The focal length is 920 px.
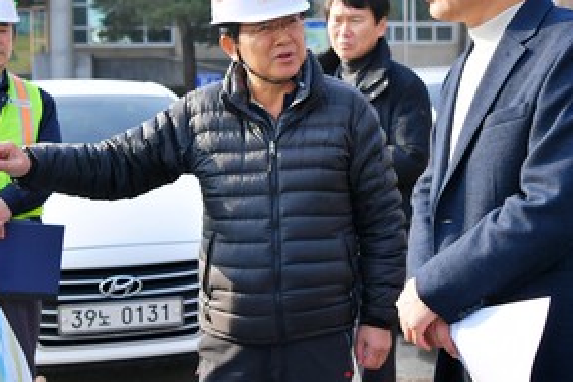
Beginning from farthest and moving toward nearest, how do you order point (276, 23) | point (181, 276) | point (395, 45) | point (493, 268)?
point (395, 45), point (181, 276), point (276, 23), point (493, 268)

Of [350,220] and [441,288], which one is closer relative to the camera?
[441,288]

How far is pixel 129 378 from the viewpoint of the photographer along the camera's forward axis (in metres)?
5.32

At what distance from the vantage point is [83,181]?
2.79 metres

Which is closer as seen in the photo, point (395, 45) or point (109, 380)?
point (109, 380)

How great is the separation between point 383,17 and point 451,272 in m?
2.17

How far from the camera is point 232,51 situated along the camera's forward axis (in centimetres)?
280

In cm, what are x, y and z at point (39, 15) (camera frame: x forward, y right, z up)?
(3233, -878, 625)

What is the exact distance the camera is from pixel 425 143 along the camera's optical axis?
12.6 feet

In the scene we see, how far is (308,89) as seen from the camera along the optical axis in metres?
2.76

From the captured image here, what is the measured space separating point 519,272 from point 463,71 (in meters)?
0.58

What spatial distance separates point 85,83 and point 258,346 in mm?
4328

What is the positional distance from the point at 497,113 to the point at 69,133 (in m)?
4.32

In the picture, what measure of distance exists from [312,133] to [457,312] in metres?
0.96

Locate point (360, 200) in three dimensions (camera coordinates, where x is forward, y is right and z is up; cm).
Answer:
(284, 23, -3)

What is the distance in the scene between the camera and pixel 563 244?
186cm

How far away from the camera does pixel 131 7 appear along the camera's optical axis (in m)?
27.3

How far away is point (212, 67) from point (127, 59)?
3017mm

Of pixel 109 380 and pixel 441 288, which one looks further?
pixel 109 380

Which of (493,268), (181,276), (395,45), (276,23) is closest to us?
(493,268)

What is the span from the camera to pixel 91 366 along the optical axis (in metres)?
4.70

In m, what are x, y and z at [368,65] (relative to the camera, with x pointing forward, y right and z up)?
(3.84, 0.35, 0.53)

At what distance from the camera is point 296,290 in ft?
8.87
